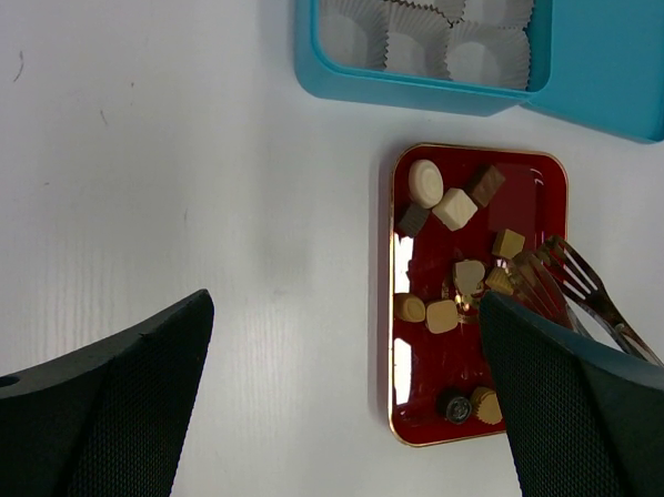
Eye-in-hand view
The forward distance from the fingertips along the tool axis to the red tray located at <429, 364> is three inches.
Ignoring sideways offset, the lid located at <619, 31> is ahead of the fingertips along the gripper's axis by thirteen inches.
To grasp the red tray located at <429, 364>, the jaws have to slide right.
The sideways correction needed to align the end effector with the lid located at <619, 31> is ten inches to the right.
